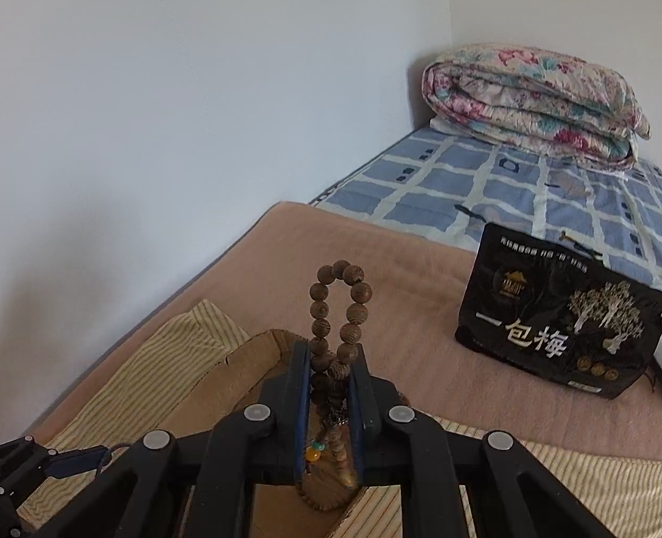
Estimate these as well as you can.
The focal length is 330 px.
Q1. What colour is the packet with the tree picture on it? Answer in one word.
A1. black

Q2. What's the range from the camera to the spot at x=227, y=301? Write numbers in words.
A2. forty-five centimetres

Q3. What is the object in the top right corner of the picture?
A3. a folded floral quilt

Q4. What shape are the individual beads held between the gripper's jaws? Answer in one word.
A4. round

